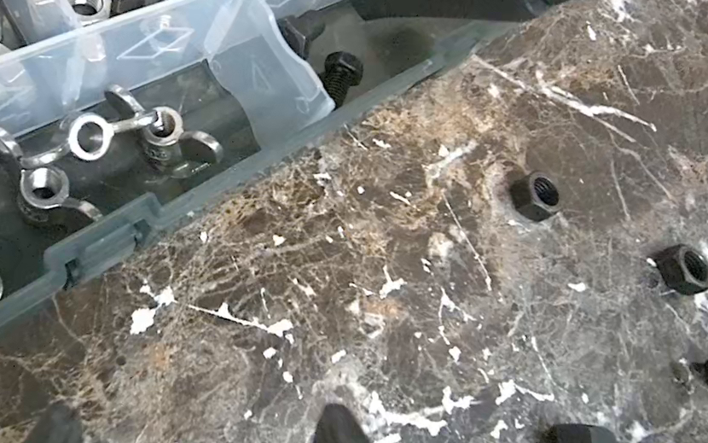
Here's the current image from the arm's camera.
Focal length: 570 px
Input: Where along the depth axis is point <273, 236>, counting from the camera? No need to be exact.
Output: approx. 10 inches
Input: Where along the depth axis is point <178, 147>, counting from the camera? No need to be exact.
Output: approx. 9 inches
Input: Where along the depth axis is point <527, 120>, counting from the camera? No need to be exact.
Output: approx. 14 inches
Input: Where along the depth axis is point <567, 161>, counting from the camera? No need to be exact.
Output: approx. 14 inches
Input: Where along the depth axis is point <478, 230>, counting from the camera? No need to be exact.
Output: approx. 12 inches
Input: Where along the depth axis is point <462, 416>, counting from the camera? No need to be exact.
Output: approx. 11 inches
